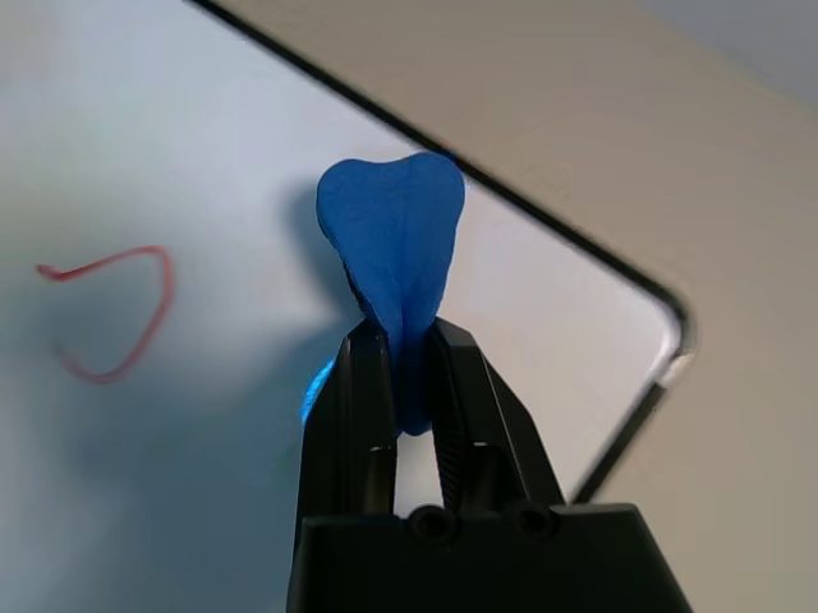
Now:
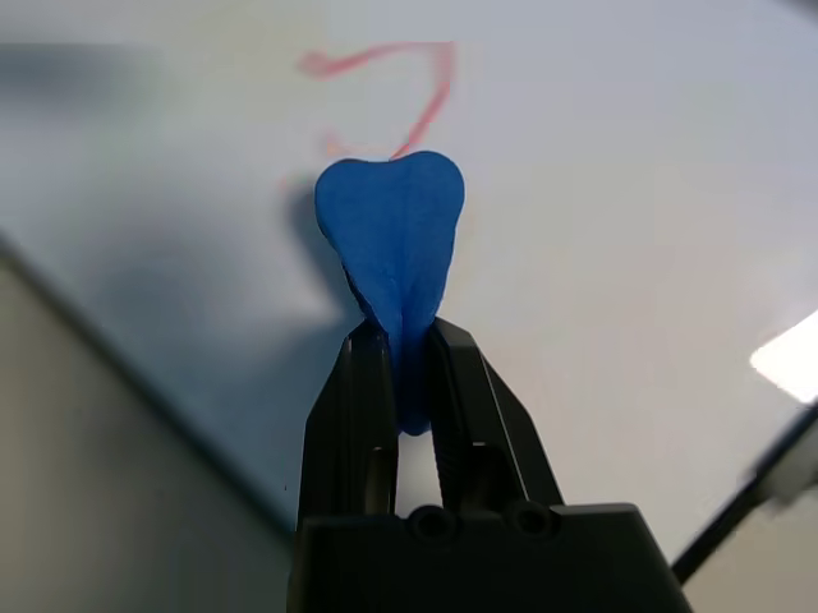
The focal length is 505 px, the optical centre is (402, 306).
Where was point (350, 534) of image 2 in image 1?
on the gripper
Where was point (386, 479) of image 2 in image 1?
on the gripper
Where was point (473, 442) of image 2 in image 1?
on the gripper
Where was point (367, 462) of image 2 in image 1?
on the gripper
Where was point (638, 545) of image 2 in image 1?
on the gripper
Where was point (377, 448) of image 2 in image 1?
on the gripper
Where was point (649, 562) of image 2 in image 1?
on the gripper
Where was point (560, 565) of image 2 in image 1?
on the gripper
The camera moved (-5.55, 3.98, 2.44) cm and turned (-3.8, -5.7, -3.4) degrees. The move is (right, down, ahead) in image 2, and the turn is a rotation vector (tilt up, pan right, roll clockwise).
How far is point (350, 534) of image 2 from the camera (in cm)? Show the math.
Match in image 1: it moves with the camera, so can't triangulate
Depth ≈ 6.5 cm
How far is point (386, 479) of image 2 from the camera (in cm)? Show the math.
Match in image 1: it moves with the camera, so can't triangulate
Depth ≈ 8.4 cm
